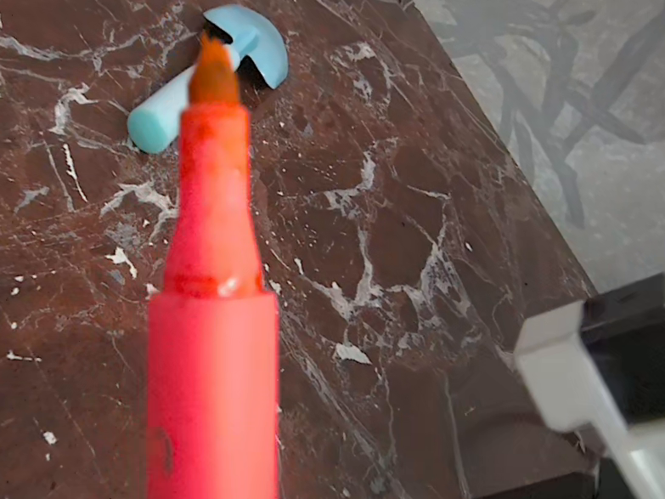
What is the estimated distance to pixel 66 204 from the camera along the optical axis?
0.255 m

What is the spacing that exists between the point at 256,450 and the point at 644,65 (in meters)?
0.727

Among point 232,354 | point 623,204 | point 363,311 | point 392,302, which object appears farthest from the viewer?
point 623,204

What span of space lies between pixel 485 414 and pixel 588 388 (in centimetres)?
23.6

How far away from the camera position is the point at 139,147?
29.9 cm

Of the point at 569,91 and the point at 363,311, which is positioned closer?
the point at 363,311

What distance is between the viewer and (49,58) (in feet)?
0.942

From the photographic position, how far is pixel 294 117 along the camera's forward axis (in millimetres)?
427

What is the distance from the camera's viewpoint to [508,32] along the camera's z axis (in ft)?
2.436

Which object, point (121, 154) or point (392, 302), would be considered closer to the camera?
point (121, 154)

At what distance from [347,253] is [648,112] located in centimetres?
45.0

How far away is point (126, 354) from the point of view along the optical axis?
0.799 feet

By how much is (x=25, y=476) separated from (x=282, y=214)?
0.705ft

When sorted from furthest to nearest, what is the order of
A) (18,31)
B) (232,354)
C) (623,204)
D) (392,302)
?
(623,204)
(392,302)
(18,31)
(232,354)

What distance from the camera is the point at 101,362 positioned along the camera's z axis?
23.3 centimetres

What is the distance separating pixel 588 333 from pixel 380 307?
20.6 cm

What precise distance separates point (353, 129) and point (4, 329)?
0.328 metres

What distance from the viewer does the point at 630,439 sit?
19.1 cm

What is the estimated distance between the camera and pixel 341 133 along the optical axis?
1.519 ft

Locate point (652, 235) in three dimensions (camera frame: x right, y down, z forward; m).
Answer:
(0.332, -0.013, 0.707)

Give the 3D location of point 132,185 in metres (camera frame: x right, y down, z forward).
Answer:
(-0.108, -0.031, 0.289)

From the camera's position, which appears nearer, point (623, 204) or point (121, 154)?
point (121, 154)

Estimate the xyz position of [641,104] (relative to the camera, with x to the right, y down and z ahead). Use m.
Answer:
(0.312, -0.142, 0.689)
